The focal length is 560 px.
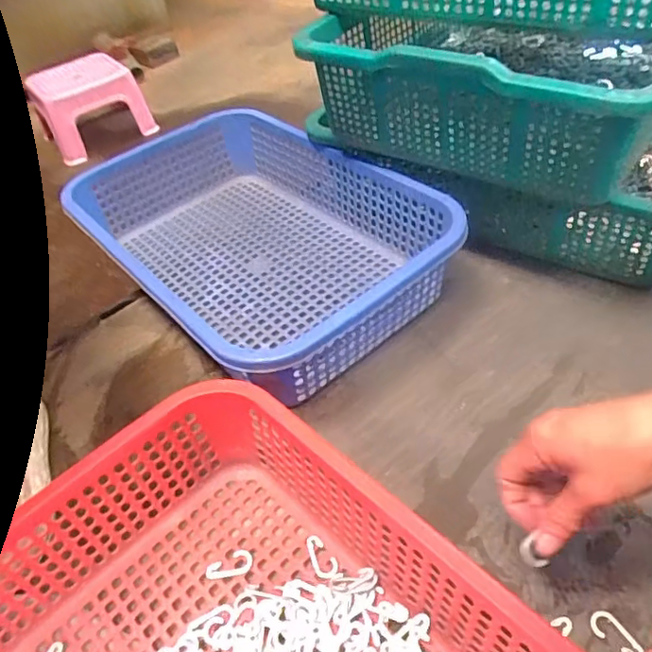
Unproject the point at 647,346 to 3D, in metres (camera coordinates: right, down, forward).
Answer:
(0.327, 0.021, 0.571)

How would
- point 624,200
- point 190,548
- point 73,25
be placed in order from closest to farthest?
point 190,548, point 624,200, point 73,25

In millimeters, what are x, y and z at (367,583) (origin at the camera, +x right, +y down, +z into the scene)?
(31, 196, 429)

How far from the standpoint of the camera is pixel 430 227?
634mm

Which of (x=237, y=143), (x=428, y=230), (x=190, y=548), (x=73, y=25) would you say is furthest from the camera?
(x=73, y=25)

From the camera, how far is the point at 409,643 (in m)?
0.397

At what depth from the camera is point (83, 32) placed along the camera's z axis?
1652 mm

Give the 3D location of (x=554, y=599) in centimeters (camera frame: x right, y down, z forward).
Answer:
(16.8, 20.2, 41.5)

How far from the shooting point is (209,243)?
763mm

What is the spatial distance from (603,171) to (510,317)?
18.0cm

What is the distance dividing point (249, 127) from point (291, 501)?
552mm

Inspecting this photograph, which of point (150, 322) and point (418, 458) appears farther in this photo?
point (150, 322)

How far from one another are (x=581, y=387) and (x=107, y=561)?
454 millimetres

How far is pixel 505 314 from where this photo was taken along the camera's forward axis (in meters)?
0.622

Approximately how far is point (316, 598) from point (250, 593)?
51 mm

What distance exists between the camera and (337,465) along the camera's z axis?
398 millimetres

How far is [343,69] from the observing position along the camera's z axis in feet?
1.902

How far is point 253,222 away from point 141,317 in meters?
0.214

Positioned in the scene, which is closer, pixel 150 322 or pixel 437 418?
pixel 437 418

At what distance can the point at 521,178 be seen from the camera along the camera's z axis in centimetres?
55.0

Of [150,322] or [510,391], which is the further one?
[150,322]

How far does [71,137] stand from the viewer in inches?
50.53

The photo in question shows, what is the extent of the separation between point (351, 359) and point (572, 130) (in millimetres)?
290
